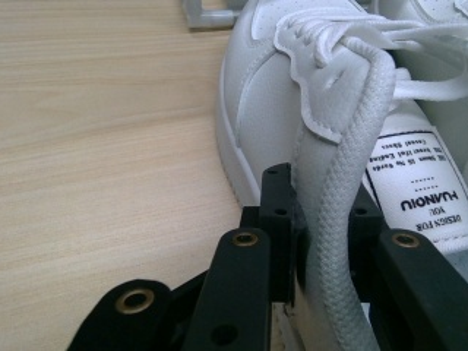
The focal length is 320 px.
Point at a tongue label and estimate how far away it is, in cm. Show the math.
Position in the image: (416, 185)
Edge pixels: (386, 131), (452, 250)
Apparent size = sqrt((452 - 386)^2 + (250 - 131)^2) = 136 px
True size: about 5.0 cm
Depth = focal length * true size / apparent size = 320 * 5.0 / 136 = 11.8 cm
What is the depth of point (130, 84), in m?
0.208
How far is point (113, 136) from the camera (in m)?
0.182
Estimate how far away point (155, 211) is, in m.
0.159
